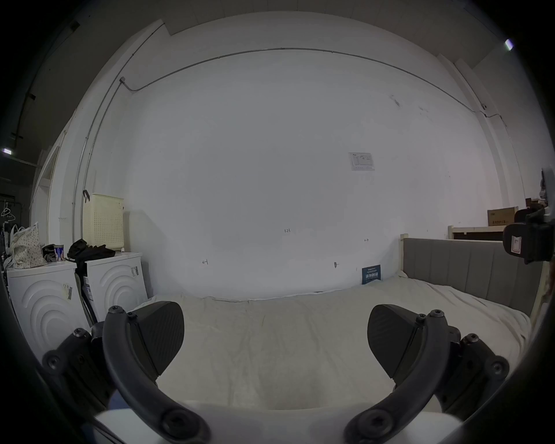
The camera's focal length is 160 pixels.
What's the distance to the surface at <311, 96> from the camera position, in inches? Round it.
Approximately 48 in

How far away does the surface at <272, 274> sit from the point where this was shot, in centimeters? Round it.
Approximately 115 cm

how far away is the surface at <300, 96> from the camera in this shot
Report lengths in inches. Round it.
Approximately 48 in

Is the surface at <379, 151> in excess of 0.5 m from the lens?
Yes

